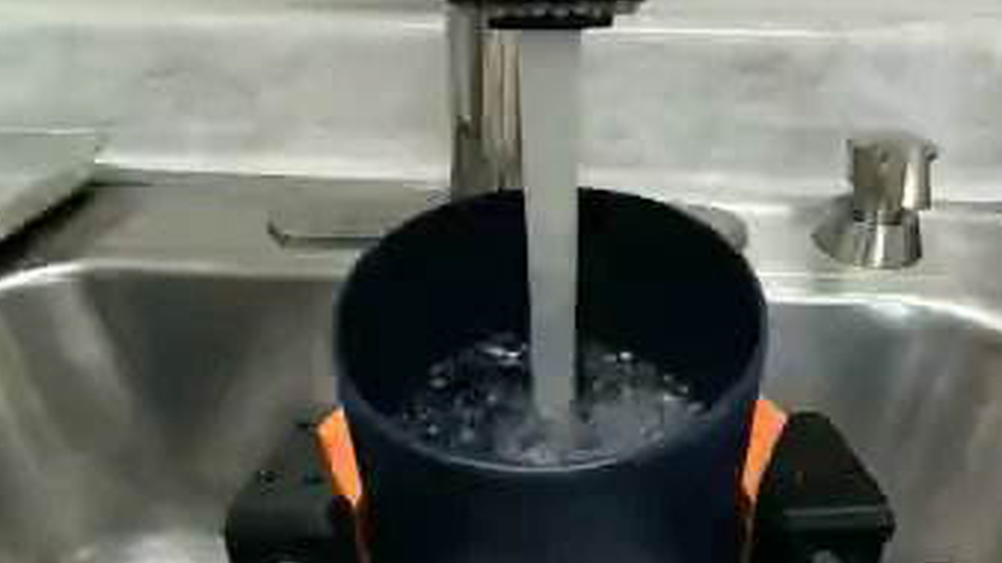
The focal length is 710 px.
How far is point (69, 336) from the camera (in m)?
0.38
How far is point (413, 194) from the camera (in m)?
0.41
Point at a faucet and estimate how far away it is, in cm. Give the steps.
Location: (867, 232)
Edges: (862, 267), (887, 130)
Size in the image = √((887 − 862)² + (267 − 130)²) = 139 px
Real size ≈ 6.8 cm
Depth = focal length × real size ÷ size in the image = 710 × 6.8 ÷ 139 = 34.7 cm
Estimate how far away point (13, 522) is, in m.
0.38
